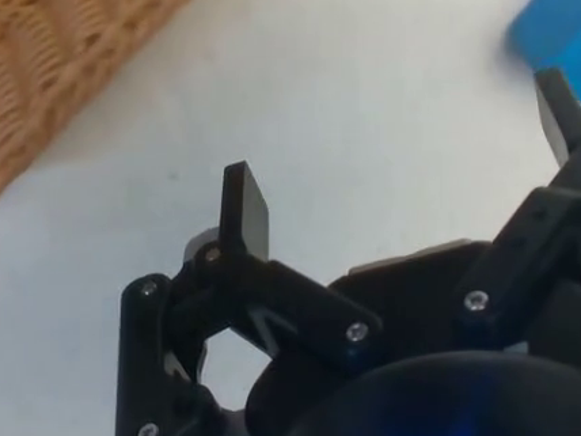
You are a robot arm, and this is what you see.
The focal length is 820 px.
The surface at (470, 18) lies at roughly 384mm from the camera.
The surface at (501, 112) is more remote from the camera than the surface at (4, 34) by 57mm.
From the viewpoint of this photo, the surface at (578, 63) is 344mm away.
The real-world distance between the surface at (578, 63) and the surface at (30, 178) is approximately 264mm.
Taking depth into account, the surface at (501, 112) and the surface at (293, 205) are 115mm apart.
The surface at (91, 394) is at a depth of 517mm.
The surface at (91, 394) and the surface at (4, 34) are 248mm apart.
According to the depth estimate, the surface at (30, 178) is 419mm from the camera.
